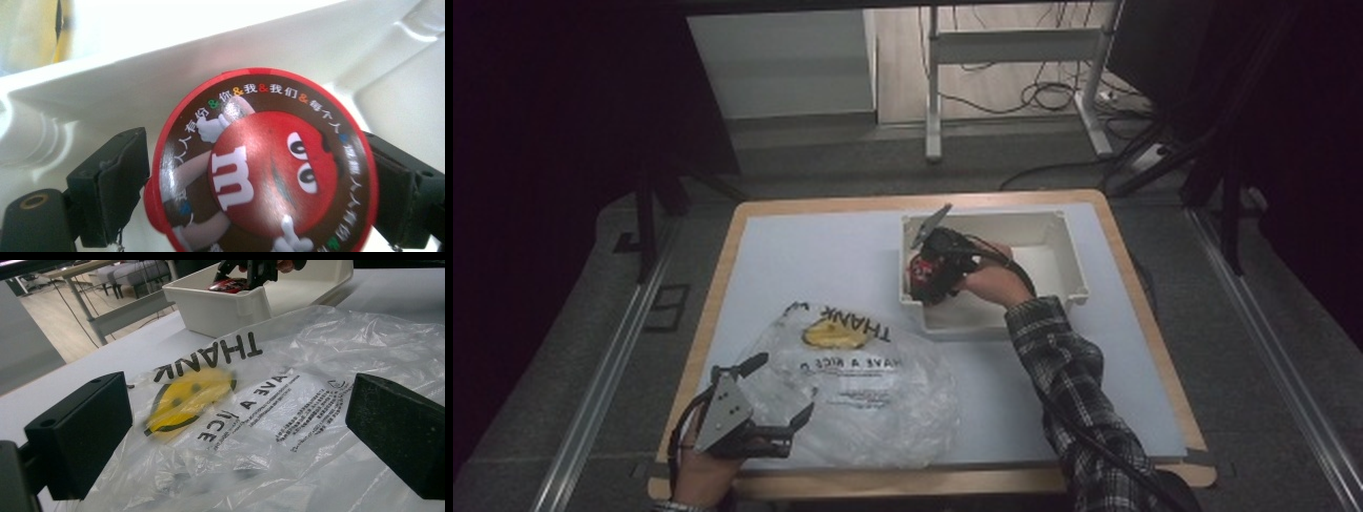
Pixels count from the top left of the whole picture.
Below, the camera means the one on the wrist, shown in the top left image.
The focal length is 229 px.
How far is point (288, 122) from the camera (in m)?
0.066
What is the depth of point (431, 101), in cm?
11.7
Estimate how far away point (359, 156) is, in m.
0.064
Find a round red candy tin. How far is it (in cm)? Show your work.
Location: (263, 177)
Edges: (154, 160), (372, 160)
Size in pixels = 372 − 154 = 218 px
Real size ≈ 6.0 cm
Distance = focal length × real size ÷ size in pixels = 229 × 6.0 ÷ 218 = 6.3 cm
